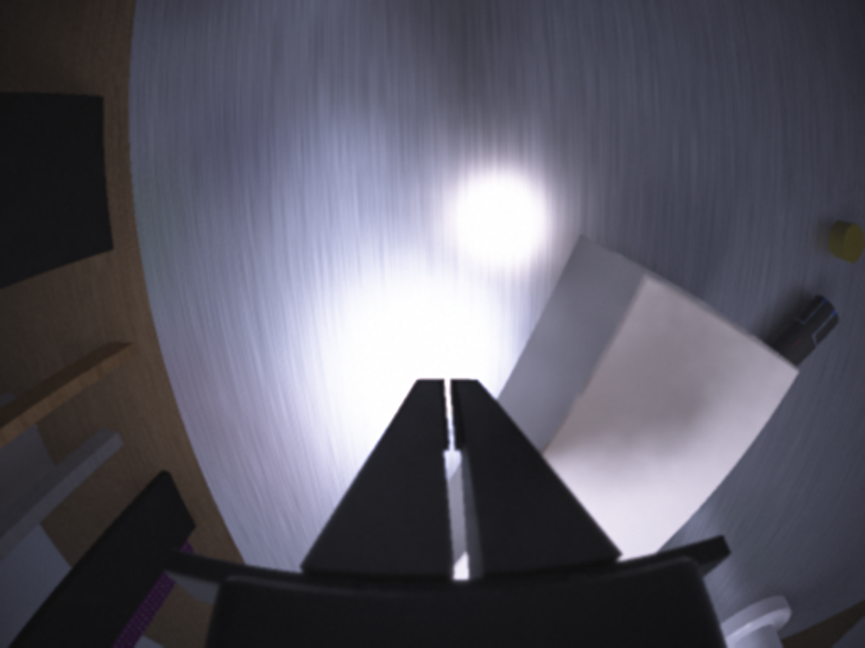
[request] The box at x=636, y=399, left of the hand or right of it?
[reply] Right
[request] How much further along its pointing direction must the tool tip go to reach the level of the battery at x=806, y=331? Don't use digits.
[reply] Six millimetres
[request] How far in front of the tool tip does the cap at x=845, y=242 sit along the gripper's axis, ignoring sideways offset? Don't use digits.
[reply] Sixteen millimetres
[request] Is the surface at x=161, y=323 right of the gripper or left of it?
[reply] Left
